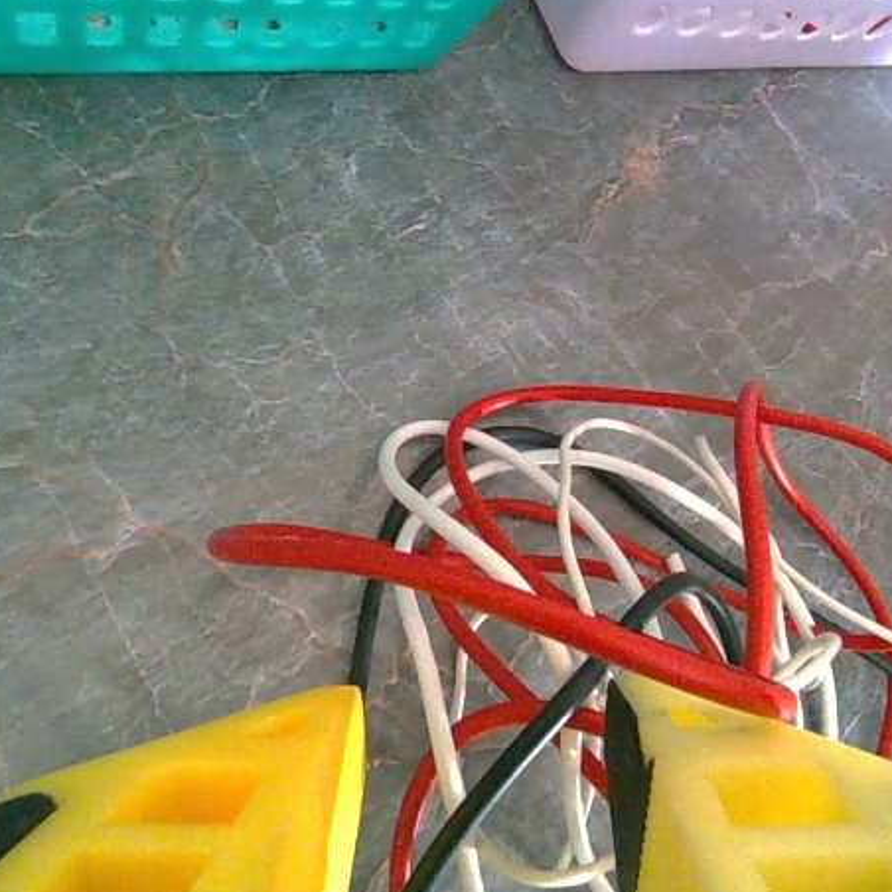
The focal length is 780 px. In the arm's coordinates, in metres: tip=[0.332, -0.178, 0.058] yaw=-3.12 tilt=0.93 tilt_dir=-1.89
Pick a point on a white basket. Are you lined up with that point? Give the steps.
White basket: pixel (620, 12)
Going straight down, the gripper lands at: (376, 734)
Gap right in the image ≈ 0.046 m
Gap up in the image ≈ 0.163 m
Image right, in the arm's axes = (cos(yaw), sin(yaw)) = (cos(-3.12), sin(-3.12)) = (-1.000, -0.022)
Image up, in the arm's axes = (-sin(yaw), cos(yaw)) = (0.022, -1.000)
Move = gap right × image right + gap up × image up = 0.046 × (-1.000, -0.022) + 0.163 × (0.022, -1.000) = (-0.042, -0.164) m
Goal = tip + move = (0.332, -0.178) + (-0.042, -0.164) = (0.290, -0.342) m
Distance to move = √((-0.042)² + (-0.164)²) = 0.169 m
Lined up (within 0.02 m)? 0.169 ≥ 0.02, so no
